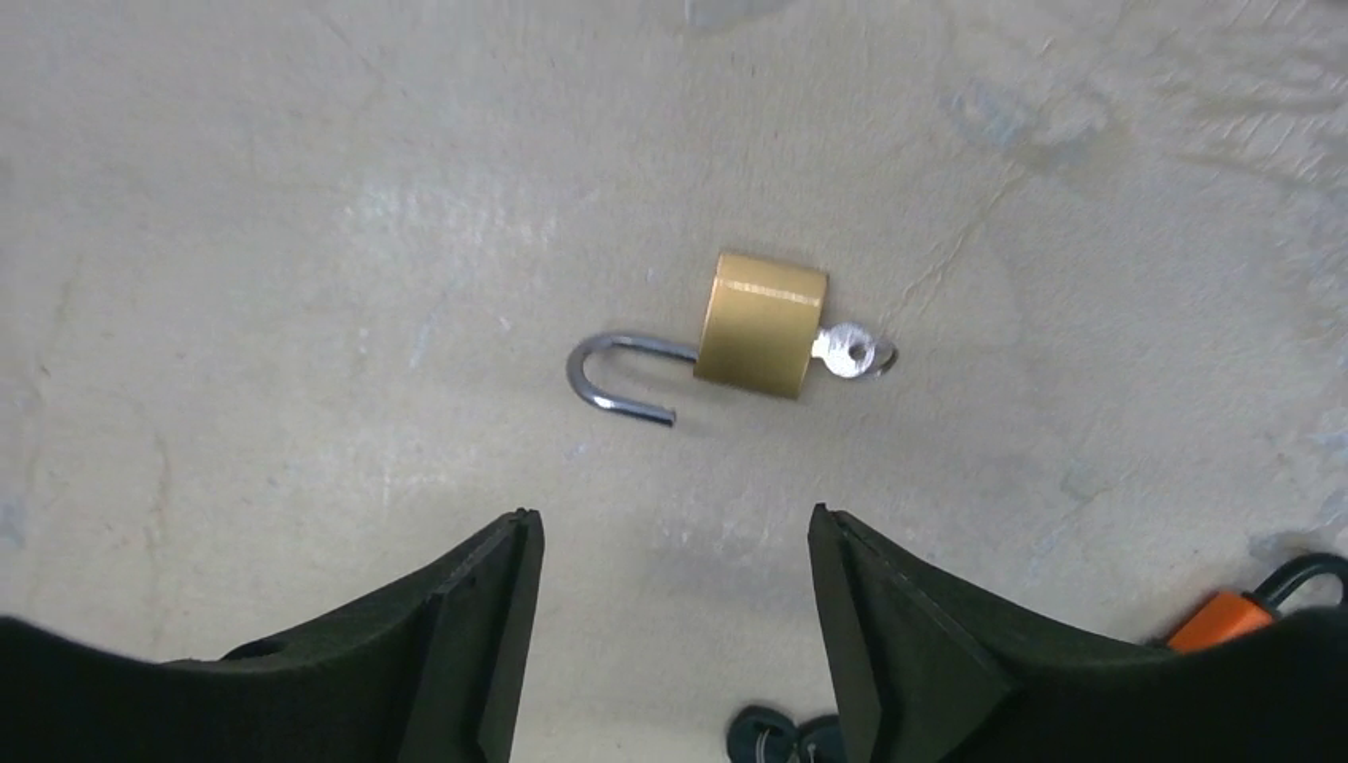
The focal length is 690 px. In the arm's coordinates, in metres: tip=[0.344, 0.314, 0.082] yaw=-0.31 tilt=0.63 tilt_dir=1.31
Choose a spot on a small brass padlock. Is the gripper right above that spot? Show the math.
Small brass padlock: pixel (765, 337)
Going straight down, the gripper lands at: (687, 436)
Error right in the picture ≈ 0.022 m
Error up in the picture ≈ 0.032 m
Picture right, in the arm's axes = (cos(yaw), sin(yaw)) = (cos(-0.31), sin(-0.31)) = (0.952, -0.305)
Picture up, in the arm's axes = (-sin(yaw), cos(yaw)) = (0.305, 0.952)
Move = error right × picture right + error up × picture up = 0.022 × (0.952, -0.305) + 0.032 × (0.305, 0.952) = (0.031, 0.024) m
New position = tip + move = (0.344, 0.314) + (0.031, 0.024) = (0.375, 0.338) m
Distance to move = √(0.031² + 0.024²) = 0.039 m
Lined up (within 0.02 m)? 0.039 ≥ 0.02, so no
